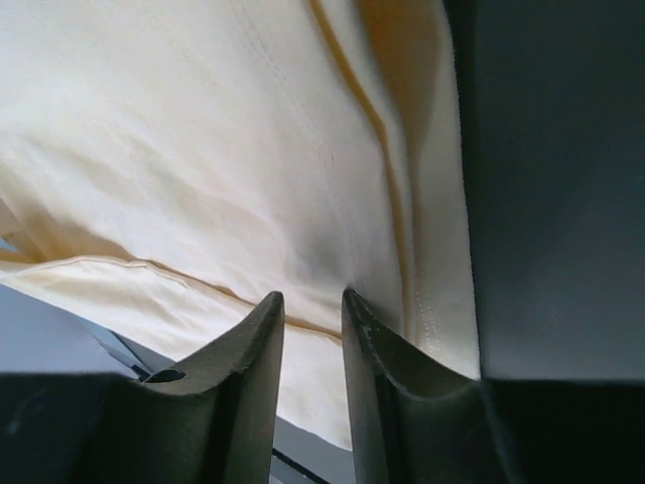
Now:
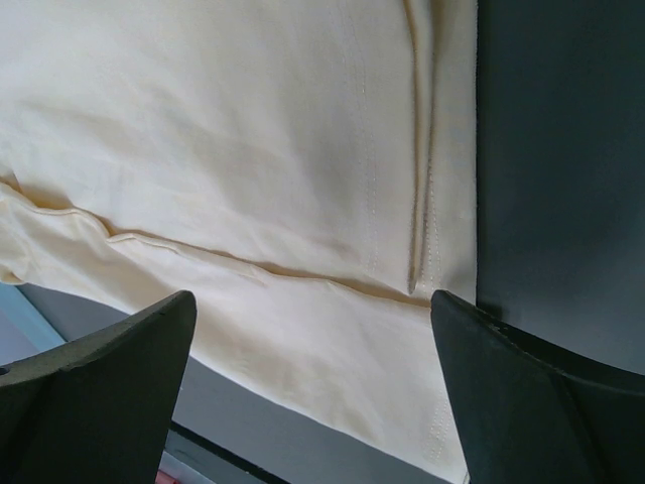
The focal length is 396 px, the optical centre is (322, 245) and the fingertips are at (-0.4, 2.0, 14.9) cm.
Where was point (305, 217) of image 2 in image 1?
[296, 276]
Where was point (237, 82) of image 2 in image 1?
[209, 145]
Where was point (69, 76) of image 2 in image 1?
[56, 119]
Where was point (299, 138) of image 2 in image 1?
[278, 205]
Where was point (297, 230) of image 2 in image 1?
[289, 285]
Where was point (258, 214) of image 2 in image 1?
[248, 267]
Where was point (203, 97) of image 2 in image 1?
[179, 155]
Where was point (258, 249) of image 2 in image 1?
[258, 293]
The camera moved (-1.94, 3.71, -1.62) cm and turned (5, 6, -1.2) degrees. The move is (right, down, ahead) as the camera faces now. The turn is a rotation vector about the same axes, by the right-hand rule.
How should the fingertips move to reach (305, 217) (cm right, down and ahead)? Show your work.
Match in image 1: (296, 276)
Lens distortion: small
Without the rotation = (296, 276) rotated by (-5, -6, 1.2) degrees = (252, 311)
Disparity in y = 311 - 217 = 94 px
Pixels from centre = 311 - 245 = 66 px
Depth = (focal length · move down - pixels from centre · move ahead) / disparity = (396 · 3.71 - 66 · (-1.62)) / 94 = (1469.16 - (-106.92)) / 94 = 1576.08 / 94 = 16.8 cm
Right of the camera = (x - centre x) · depth / focal length = (305 - 322) · 16.8 / 396 = -0.7 cm
Down from the camera = (y - centre y) · depth / focal length = (217 - 245) · 16.8 / 396 = -1.2 cm
Offset = (right, down, depth) - fingertips = (-0.7, -1.2, 16.8) - (-0.4, 2.0, 14.9) = (-0.3, -3.2, 1.9) cm
Between the fingers? no
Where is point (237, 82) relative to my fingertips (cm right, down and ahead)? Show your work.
Match in image 1: (209, 145)
Lens distortion: small
Without the rotation = (209, 145) rotated by (-5, -6, 1.2) degrees = (167, 175)
Disparity in y = 175 - 82 = 93 px
Pixels from centre = 175 - 245 = -70 px
Depth = (focal length · move down - pixels from centre · move ahead) / disparity = (396 · 3.71 - (-70) · (-1.62)) / 93 = (1469.16 - 113.4) / 93 = 1355.76 / 93 = 14.6 cm
Right of the camera = (x - centre x) · depth / focal length = (237 - 322) · 14.6 / 396 = -3.1 cm
Down from the camera = (y - centre y) · depth / focal length = (82 - 245) · 14.6 / 396 = -6.0 cm
Offset = (right, down, depth) - fingertips = (-3.1, -6.0, 14.6) - (-0.4, 2.0, 14.9) = (-2.7, -8.0, -0.3) cm
Between the fingers? no
